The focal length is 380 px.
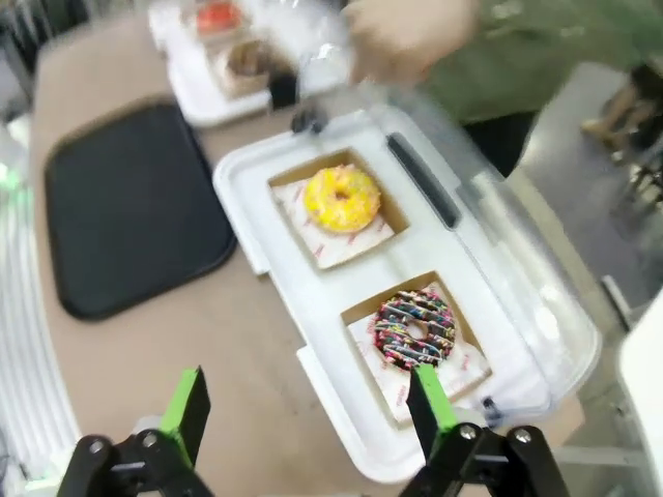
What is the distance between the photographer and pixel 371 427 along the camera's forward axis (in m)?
0.37

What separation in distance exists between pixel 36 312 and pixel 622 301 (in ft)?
6.55

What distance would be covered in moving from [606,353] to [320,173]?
1.47m

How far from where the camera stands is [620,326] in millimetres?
1275

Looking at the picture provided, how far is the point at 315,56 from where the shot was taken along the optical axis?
35.9 centimetres

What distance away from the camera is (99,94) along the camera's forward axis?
0.56 metres

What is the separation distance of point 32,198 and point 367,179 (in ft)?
1.73

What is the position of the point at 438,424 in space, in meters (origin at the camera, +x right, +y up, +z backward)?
(0.030, -0.048, -0.097)

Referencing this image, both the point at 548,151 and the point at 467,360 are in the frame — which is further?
the point at 548,151

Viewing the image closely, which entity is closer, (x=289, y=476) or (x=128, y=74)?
(x=289, y=476)

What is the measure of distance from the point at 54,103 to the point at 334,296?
66.0 cm

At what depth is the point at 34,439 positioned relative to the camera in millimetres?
437

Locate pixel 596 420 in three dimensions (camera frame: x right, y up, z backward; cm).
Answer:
(102.8, -64.2, -110.2)

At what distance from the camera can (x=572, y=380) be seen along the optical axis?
0.851 ft

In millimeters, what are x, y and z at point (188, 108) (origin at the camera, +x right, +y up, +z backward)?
(-222, 229, -521)

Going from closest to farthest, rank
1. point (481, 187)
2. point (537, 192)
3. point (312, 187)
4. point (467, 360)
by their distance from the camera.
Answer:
point (481, 187)
point (467, 360)
point (312, 187)
point (537, 192)

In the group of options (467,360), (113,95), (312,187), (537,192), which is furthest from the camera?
(537,192)

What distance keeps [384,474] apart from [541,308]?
227 mm

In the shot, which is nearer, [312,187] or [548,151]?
[312,187]

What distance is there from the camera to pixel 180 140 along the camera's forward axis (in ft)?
1.71

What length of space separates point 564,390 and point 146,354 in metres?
0.43

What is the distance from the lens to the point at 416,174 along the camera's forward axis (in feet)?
0.93

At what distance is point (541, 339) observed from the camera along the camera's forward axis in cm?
25.7
